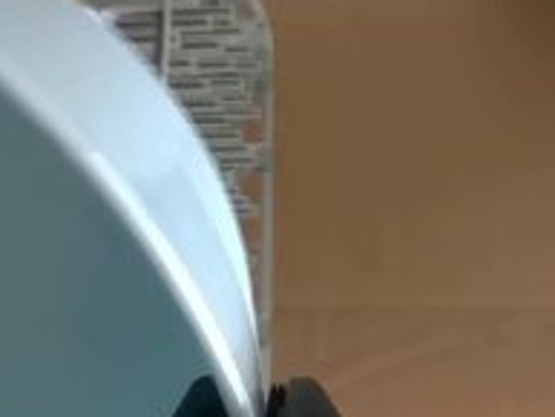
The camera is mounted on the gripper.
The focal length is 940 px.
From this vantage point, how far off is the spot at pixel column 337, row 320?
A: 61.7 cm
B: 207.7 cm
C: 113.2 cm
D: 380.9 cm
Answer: C
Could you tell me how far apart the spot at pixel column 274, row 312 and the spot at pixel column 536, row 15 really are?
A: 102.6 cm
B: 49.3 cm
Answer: B
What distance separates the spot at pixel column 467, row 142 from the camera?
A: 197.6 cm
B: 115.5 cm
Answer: B
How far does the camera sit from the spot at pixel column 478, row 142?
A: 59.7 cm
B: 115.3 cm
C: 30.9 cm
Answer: B
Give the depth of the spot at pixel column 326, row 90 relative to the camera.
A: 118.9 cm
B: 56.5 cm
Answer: A
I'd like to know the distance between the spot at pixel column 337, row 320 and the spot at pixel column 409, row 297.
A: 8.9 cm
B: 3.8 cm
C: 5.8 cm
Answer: A
